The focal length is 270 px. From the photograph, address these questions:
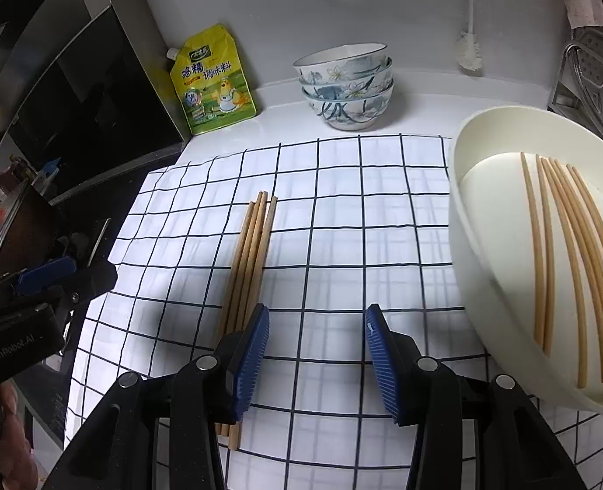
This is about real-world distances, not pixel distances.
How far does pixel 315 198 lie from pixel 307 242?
5.3cm

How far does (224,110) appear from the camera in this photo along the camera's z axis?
390 mm

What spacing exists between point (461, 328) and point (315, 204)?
0.17 meters

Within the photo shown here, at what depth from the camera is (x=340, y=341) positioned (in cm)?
18.6

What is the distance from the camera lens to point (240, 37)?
31.9 cm

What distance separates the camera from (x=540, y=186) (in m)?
0.18

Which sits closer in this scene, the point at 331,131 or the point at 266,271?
the point at 266,271

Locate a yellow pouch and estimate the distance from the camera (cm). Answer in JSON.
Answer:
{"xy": [213, 84], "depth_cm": 36.5}

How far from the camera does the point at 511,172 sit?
0.20m

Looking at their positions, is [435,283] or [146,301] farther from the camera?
[146,301]

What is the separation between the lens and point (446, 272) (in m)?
0.19

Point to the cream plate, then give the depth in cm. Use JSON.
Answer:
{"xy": [482, 267], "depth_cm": 11.2}

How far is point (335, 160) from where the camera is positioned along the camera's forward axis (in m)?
0.28

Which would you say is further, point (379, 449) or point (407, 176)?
point (407, 176)

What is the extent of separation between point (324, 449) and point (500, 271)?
7.05 inches

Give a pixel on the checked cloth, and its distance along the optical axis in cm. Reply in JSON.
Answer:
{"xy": [350, 224], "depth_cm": 24.0}

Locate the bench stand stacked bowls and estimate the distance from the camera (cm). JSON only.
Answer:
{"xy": [346, 84], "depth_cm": 24.7}

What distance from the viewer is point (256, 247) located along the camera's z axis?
0.809 ft

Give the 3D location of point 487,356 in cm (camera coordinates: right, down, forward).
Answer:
(13.4, 8.1, 14.9)

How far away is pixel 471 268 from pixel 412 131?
0.788ft

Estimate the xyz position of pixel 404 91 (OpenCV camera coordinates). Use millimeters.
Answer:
(162, -248, 359)
